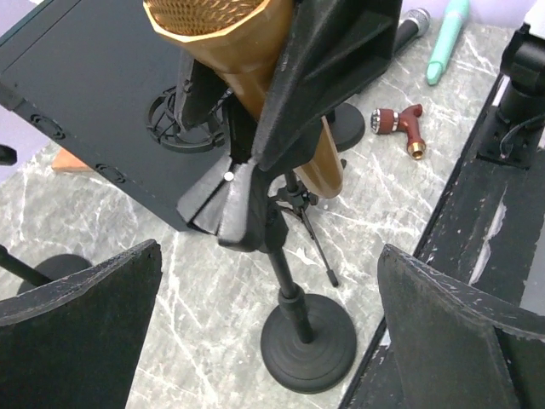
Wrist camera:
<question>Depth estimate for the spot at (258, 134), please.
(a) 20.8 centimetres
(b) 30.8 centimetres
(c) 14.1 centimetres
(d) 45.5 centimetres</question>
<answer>(c)</answer>
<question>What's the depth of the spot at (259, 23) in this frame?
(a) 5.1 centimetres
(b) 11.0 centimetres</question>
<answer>(b)</answer>
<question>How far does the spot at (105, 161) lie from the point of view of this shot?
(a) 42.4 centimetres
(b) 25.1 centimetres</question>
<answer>(a)</answer>
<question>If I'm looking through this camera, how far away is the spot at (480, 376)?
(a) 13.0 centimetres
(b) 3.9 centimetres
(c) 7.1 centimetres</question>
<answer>(c)</answer>
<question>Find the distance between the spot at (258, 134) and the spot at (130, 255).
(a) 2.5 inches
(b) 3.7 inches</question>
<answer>(a)</answer>
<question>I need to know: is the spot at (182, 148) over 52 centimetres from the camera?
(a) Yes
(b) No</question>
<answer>(b)</answer>
